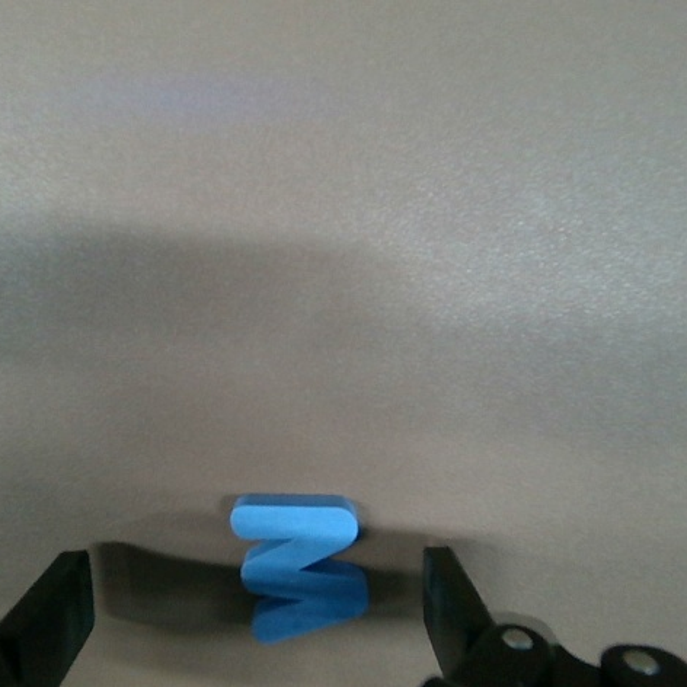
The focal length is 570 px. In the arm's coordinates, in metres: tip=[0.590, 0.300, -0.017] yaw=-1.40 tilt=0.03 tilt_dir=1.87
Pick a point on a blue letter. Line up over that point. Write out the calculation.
Blue letter: at (313, 593)
Going straight down, the gripper lands at: (258, 556)
Error right in the picture ≈ 0.015 m
Error up in the picture ≈ -0.001 m
Picture right, in the arm's axes = (cos(yaw), sin(yaw)) = (cos(-1.40), sin(-1.40)) = (0.170, -0.985)
Picture up, in the arm's axes = (-sin(yaw), cos(yaw)) = (0.985, 0.170)
Move = error right × picture right + error up × picture up = 0.015 × (0.170, -0.985) + (-0.001) × (0.985, 0.170) = (0.002, -0.015) m
Goal = tip + move = (0.590, 0.300) + (0.002, -0.015) = (0.592, 0.285) m
Length of the move = √(0.002² + (-0.015)²) = 0.015 m
Lined up before moving (within 0.02 m)? 0.015 < 0.02, so yes
